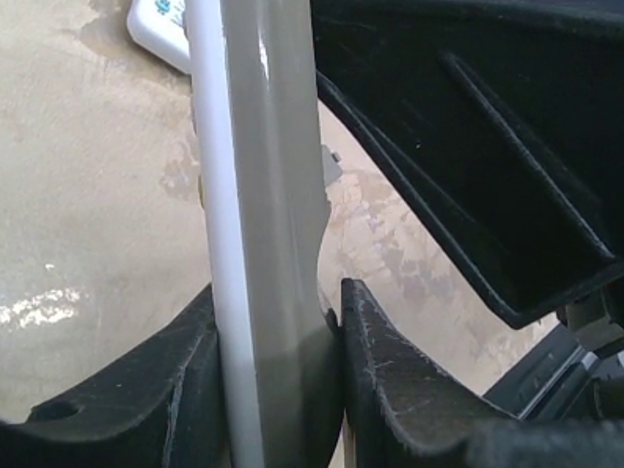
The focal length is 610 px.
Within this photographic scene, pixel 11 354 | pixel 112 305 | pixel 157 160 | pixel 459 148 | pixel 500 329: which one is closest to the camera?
pixel 459 148

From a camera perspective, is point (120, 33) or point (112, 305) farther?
point (120, 33)

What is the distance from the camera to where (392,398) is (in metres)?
0.08

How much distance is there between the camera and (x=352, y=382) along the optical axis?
86 millimetres

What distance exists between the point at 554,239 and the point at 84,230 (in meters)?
0.20

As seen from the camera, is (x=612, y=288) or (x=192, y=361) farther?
(x=612, y=288)

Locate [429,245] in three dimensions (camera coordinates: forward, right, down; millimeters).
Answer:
(462, 89, 8)

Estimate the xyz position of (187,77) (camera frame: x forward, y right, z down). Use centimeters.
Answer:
(34.0, -7.0, -8.8)

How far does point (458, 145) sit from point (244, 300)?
0.167ft

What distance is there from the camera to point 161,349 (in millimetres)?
98

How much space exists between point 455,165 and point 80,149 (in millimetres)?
204

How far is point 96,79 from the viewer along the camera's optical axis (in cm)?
29.4

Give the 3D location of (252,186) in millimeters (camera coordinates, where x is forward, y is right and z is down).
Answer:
(103, -10, -8)

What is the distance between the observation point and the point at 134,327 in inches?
10.39

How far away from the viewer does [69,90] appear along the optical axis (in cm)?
28.1

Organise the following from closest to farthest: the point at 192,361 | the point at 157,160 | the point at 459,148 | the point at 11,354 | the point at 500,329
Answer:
the point at 192,361 < the point at 459,148 < the point at 11,354 < the point at 157,160 < the point at 500,329

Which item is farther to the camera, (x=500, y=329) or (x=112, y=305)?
(x=500, y=329)

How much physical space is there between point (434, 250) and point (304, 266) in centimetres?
36.8

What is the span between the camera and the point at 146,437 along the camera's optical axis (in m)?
0.06

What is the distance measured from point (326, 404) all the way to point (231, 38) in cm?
6.9

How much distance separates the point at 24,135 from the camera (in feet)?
0.84

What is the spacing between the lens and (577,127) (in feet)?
0.36

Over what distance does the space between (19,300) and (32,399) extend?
0.04 m
